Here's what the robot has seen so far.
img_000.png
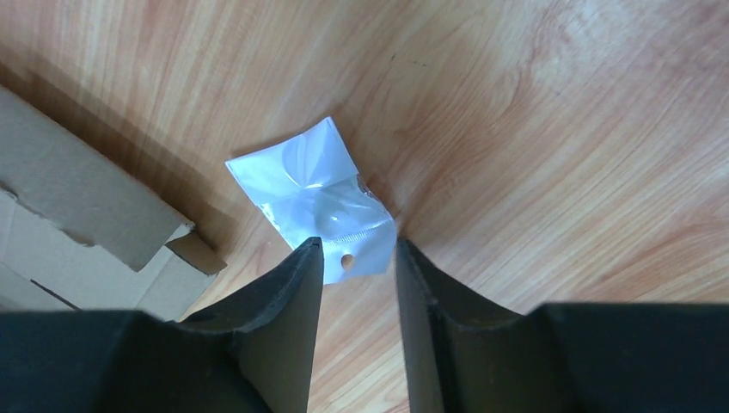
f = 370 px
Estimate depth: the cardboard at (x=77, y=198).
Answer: 13 cm
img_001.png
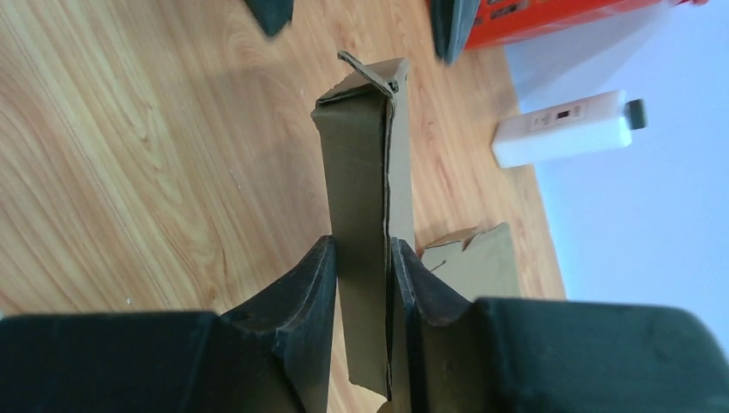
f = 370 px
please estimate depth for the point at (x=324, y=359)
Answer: 11 cm
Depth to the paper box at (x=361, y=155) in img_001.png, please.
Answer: 12 cm
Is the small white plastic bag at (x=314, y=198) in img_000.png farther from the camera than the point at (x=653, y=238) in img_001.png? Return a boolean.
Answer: False
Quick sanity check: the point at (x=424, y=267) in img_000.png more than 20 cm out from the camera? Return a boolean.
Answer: False
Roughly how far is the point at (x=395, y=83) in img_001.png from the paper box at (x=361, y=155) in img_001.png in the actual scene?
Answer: 3 cm
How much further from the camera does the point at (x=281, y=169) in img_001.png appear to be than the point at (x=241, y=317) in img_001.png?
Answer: 17 cm
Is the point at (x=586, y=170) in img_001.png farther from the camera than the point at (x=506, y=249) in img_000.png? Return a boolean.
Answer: True
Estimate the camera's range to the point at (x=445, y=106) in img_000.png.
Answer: 12 cm
